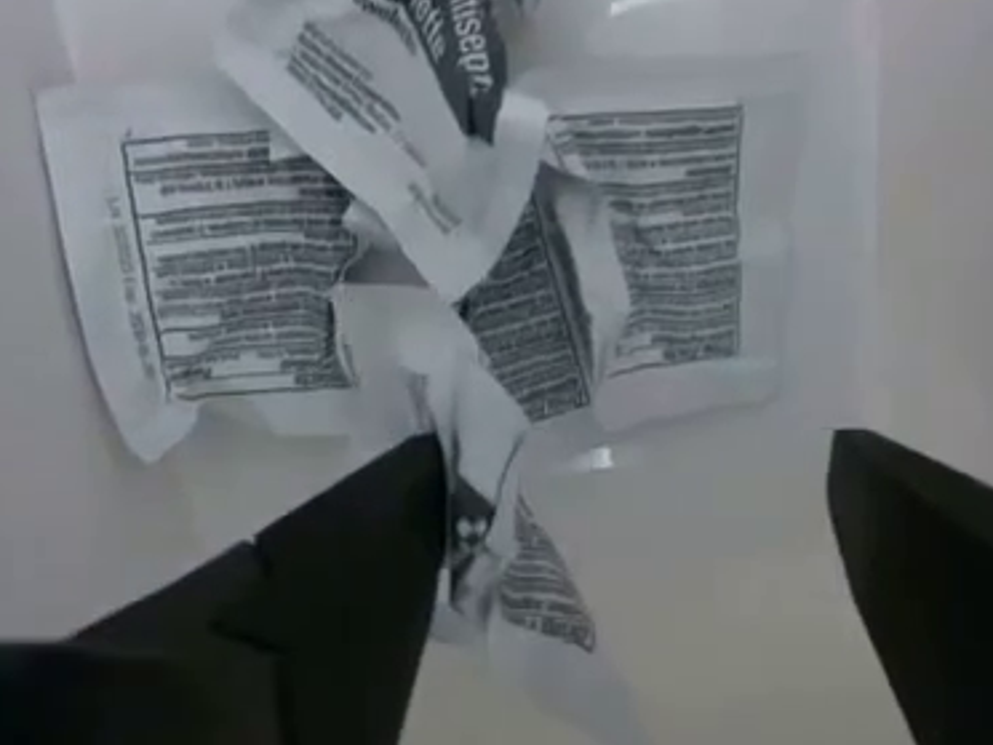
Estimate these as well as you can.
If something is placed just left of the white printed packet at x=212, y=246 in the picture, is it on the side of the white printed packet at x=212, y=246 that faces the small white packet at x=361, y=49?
no

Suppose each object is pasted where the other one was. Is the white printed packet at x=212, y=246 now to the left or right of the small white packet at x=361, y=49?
right

